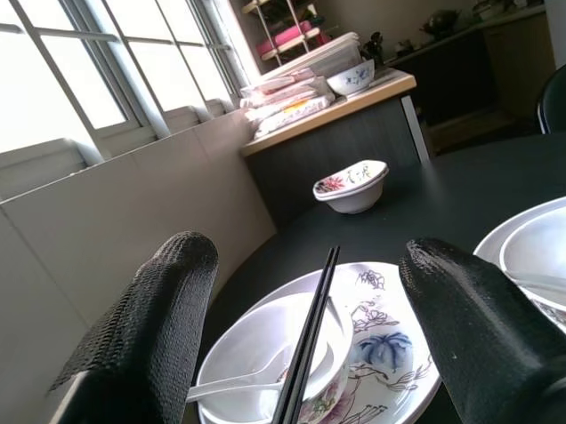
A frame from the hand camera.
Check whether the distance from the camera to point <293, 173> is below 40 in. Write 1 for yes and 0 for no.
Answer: 1
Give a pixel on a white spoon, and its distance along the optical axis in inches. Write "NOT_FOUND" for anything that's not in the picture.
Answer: <226, 385>, 11 in
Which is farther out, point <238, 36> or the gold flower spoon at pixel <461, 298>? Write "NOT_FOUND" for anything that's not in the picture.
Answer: NOT_FOUND
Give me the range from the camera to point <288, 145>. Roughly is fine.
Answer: It's roughly 32 in from the lens.
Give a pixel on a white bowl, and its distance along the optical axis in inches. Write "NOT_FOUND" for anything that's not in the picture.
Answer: <256, 349>, 13 in
